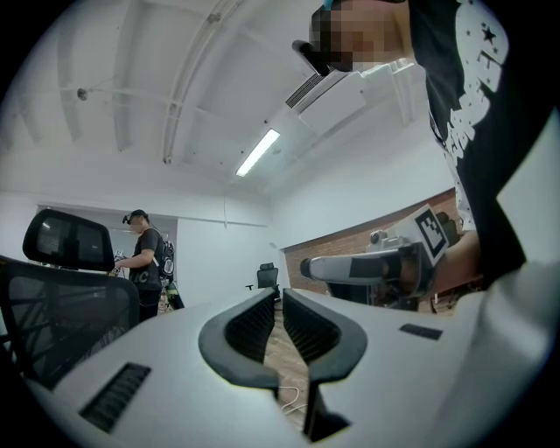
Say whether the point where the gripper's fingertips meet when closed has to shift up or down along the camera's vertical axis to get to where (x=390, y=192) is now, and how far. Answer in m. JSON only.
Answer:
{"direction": "up", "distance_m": 0.589}

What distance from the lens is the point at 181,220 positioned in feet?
7.956

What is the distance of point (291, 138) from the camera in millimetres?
2456

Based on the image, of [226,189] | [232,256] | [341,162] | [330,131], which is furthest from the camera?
[226,189]

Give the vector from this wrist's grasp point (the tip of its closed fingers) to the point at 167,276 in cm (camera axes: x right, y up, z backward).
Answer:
(-119.7, -51.6, -101.9)

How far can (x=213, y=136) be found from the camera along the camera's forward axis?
224.0 cm

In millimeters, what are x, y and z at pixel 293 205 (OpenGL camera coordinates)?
(426, 494, -3480)

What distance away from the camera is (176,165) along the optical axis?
2558 mm

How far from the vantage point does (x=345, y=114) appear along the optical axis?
4.842ft

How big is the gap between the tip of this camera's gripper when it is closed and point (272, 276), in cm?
304.7

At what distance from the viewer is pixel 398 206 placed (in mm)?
1765

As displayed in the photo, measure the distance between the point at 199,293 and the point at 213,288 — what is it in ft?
1.002

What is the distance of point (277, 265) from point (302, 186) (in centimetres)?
225.1

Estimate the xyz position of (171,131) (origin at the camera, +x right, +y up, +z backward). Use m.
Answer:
(-1.976, 1.711, -1.749)

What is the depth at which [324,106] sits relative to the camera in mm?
1387

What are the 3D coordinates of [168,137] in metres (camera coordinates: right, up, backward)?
(-2.103, 1.660, -1.838)

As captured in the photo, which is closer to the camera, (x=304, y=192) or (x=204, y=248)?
(x=204, y=248)

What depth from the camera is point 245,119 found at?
6.708ft

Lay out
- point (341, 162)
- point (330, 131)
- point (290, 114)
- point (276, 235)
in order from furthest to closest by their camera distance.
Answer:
point (276, 235), point (341, 162), point (330, 131), point (290, 114)

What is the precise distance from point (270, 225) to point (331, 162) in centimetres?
237.8

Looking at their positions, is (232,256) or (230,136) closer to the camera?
(230,136)

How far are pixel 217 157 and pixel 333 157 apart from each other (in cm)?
268.8

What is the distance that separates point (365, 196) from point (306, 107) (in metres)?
1.820

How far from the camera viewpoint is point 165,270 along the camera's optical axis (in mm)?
1118

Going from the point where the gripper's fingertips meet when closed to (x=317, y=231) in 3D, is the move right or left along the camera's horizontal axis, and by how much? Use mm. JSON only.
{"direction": "right", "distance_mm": 895}

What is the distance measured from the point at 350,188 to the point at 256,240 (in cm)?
256.9

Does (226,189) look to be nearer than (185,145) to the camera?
No
